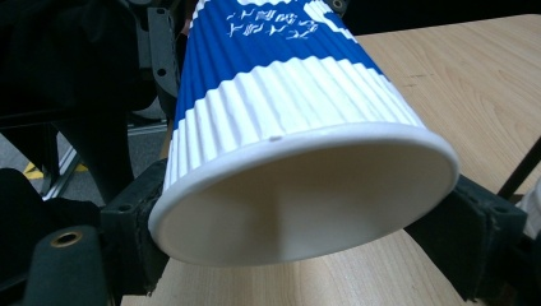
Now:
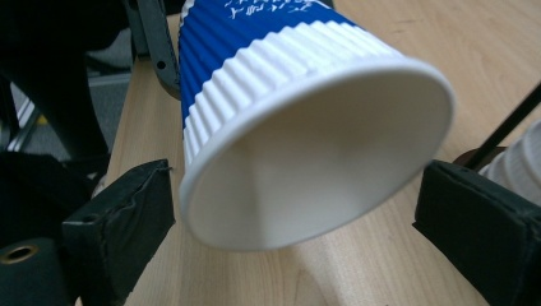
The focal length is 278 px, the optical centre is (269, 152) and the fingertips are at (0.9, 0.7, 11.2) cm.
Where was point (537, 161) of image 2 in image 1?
out of view
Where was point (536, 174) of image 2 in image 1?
out of view
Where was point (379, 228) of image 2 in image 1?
[402, 278]
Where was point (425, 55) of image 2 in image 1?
[438, 106]
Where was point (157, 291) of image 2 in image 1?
out of view
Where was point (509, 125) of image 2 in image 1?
[523, 172]
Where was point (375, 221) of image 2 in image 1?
[397, 269]
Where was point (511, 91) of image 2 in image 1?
[526, 138]
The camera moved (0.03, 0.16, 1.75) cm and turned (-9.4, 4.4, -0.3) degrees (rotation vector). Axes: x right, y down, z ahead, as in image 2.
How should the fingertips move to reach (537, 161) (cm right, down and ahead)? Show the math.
In image 1: out of view, so can't triangulate
Estimated depth ≈ 13.1 cm
Right of the camera = (x - centre x) × depth / focal length = (537 - 269) × 13.1 / 278 = 12.6 cm
Down from the camera = (y - centre y) × depth / focal length = (161 - 152) × 13.1 / 278 = 0.4 cm
Offset = (right, down, depth) - fingertips = (12.6, 0.4, 13.1) - (0.9, 0.7, 11.2) = (11.7, -0.3, 1.9) cm
Would the fingertips close on that exact spot? no
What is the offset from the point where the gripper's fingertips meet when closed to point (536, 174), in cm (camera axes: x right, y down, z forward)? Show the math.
In image 1: out of view, so can't triangulate
Estimated depth ≈ 13.1 cm
Right of the camera = (x - centre x) × depth / focal length = (536 - 269) × 13.1 / 278 = 12.6 cm
Down from the camera = (y - centre y) × depth / focal length = (174 - 152) × 13.1 / 278 = 1.0 cm
Offset = (right, down, depth) - fingertips = (12.6, 1.0, 13.1) - (0.9, 0.7, 11.2) = (11.7, 0.3, 1.9) cm
Would the fingertips close on that exact spot? no
